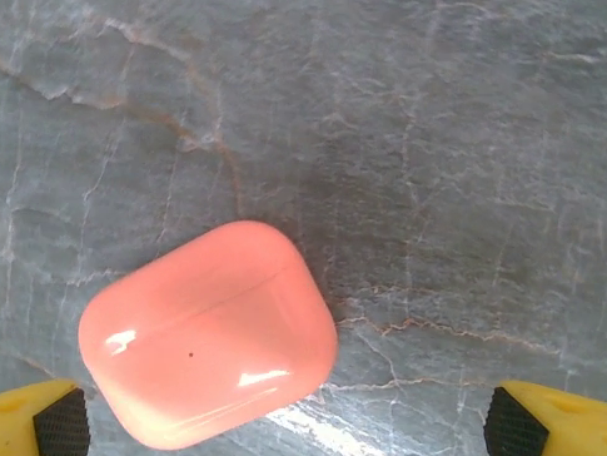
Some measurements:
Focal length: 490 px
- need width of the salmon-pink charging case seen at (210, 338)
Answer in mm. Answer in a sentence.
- Measured across, the salmon-pink charging case seen at (210, 338) comes to 58 millimeters.
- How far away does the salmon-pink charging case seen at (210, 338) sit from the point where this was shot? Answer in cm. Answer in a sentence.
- Relative to the camera, the salmon-pink charging case seen at (210, 338) sits at a depth of 11.0 centimeters.
